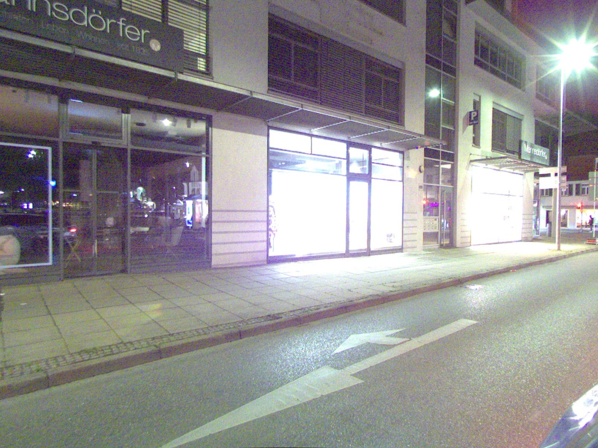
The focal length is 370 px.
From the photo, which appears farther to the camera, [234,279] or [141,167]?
[141,167]

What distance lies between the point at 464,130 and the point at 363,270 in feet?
33.4

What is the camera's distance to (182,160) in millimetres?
12196

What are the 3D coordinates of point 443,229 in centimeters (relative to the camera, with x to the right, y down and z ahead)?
(593, 21, 1551)

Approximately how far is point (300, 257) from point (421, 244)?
19.8 ft

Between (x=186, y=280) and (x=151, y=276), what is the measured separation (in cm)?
76

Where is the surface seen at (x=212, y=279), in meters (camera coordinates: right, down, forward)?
(-1.73, 1.06, 7.30)

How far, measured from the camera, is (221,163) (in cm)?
877

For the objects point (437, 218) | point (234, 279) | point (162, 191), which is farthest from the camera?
point (437, 218)

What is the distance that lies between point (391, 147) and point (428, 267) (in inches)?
186

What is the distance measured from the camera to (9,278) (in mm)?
6186

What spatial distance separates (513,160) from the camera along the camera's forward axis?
17.0m

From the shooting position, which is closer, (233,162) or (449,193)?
(233,162)

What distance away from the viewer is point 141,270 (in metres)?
7.59

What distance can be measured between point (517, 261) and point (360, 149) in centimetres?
620

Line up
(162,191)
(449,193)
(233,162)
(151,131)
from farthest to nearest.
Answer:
(449,193) → (162,191) → (151,131) → (233,162)

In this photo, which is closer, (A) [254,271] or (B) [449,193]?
(A) [254,271]

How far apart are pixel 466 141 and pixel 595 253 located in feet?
22.2

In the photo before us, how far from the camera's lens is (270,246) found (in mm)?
9662

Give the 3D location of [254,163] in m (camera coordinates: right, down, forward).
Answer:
(-1.14, -1.47, 9.35)

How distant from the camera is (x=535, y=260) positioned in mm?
12194

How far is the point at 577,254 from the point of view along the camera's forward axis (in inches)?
597

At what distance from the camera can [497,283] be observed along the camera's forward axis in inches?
333
